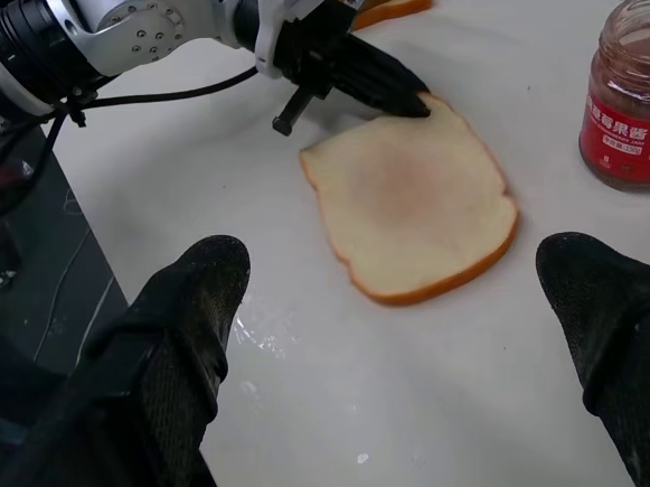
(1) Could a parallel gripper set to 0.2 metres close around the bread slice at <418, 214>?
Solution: Yes.
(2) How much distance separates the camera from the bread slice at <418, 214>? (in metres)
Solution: The bread slice at <418, 214> sits about 0.245 metres away.
